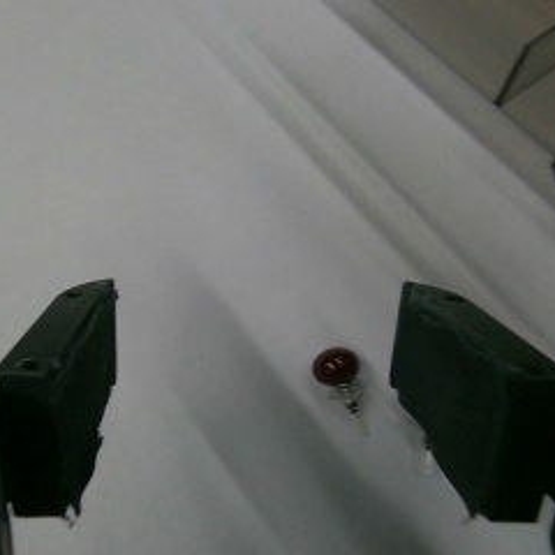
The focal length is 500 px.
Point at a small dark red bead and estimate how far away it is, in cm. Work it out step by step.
Position in the image: (336, 364)
Endpoints: (313, 366), (357, 366)
Size in pixels = 357 - 313 = 44 px
Actual size: about 1.1 cm
Depth = focal length * actual size / size in pixels = 500 * 1.1 / 44 = 12.5 cm
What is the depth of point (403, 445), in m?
0.117
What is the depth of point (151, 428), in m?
0.128
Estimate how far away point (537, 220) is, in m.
0.128
